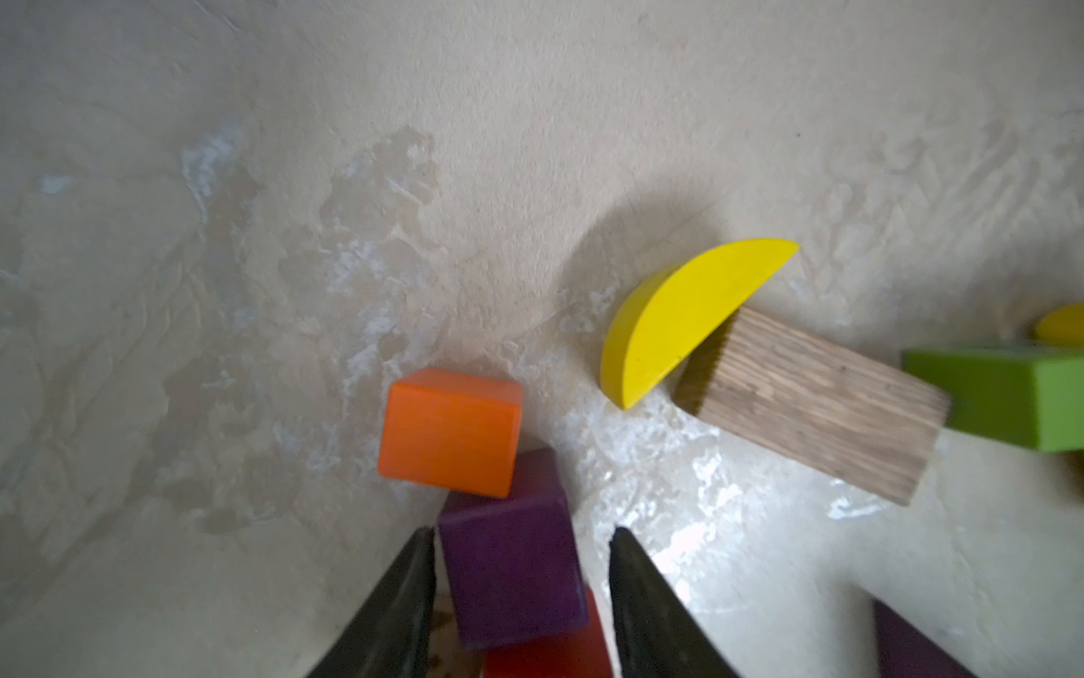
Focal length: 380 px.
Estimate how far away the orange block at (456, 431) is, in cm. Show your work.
Actual span ≈ 2.8 cm
Edges: (384, 419), (517, 442)
Apparent span = √((517 − 384)² + (442 − 419)²) = 135 px
Depth = focal length × actual span / apparent span = 380 × 2.8 / 135 = 7.9 cm
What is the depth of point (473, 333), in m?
0.104
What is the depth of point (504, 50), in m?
0.100
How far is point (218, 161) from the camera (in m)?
0.102
